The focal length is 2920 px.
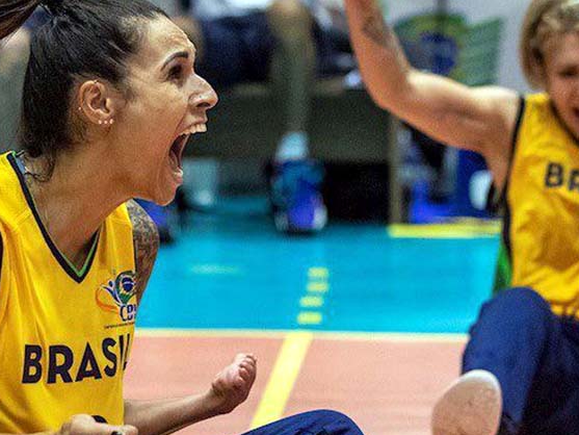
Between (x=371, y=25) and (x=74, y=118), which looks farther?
(x=371, y=25)

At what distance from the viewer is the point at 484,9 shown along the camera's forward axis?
1575 cm

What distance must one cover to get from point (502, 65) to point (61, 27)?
11705 millimetres

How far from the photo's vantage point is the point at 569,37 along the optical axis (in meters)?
6.97

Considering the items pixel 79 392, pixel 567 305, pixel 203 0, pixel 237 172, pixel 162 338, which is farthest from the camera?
pixel 237 172

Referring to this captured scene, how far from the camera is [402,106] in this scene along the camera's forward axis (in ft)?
23.5

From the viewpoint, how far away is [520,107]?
23.9ft

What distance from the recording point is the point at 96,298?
14.4 feet

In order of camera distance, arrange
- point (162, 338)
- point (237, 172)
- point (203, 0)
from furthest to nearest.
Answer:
1. point (237, 172)
2. point (203, 0)
3. point (162, 338)

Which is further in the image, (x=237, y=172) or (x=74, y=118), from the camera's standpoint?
(x=237, y=172)

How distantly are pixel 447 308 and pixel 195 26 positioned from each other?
3454 mm

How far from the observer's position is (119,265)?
455 centimetres

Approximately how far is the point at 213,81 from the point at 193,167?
3.07 metres

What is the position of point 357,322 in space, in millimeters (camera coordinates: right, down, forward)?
(227, 351, 9828)

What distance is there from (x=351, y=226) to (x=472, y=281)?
3.17 metres

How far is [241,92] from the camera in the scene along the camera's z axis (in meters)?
14.1

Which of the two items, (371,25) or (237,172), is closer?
(371,25)

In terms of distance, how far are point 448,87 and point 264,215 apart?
328 inches

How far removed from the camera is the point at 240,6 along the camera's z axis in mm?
13938

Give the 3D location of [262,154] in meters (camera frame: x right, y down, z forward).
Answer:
(-0.14, -0.32, 14.73)

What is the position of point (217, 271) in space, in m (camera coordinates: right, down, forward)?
(-0.29, 0.22, 11.79)

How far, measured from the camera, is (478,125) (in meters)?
7.27

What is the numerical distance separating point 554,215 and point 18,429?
304cm
